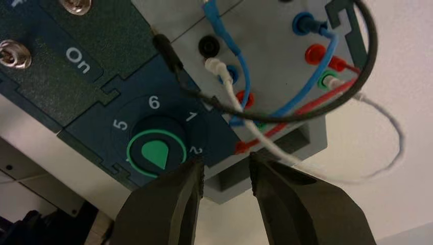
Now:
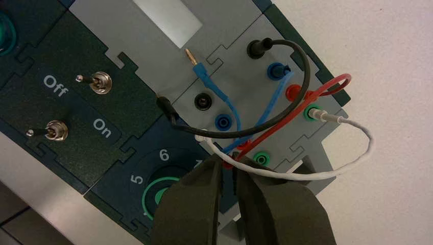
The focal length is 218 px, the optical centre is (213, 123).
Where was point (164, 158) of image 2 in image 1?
[154, 106]
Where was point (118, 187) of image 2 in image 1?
[98, 130]
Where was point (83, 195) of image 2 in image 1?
[56, 134]
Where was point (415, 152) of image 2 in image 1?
[395, 126]
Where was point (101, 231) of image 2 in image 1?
[76, 162]
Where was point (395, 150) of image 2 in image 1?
[379, 121]
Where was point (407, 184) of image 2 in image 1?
[376, 152]
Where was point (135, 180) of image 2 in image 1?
[118, 126]
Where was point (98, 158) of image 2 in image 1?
[74, 97]
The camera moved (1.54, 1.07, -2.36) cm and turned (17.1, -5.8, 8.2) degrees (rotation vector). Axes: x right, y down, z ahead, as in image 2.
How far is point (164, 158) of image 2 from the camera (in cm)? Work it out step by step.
Match in image 1: (154, 106)
Lens distortion: small
With the camera's turn undone = (154, 106) rotated by (-17.1, 5.8, -8.2) degrees = (179, 179)
Disparity in y = 179 - 158 = 21 px
Pixels from centre = 179 - 123 = 56 px
Depth = (focal length * move down - pixels from centre * move ahead) / disparity = (218 * 1.07 - 56 * (-2.36)) / 21 = (233.26 - (-132.16)) / 21 = 365.42 / 21 = 17.4 cm
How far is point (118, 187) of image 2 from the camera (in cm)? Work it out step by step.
Match in image 1: (98, 130)
Lens distortion: small
With the camera's turn undone = (98, 130) rotated by (-17.1, 5.8, -8.2) degrees = (125, 211)
Disparity in y = 211 - 187 = 24 px
Pixels from centre = 211 - 123 = 88 px
Depth = (focal length * move down - pixels from centre * move ahead) / disparity = (218 * 1.07 - 88 * (-2.36)) / 24 = (233.26 - (-207.68)) / 24 = 440.94 / 24 = 18.4 cm
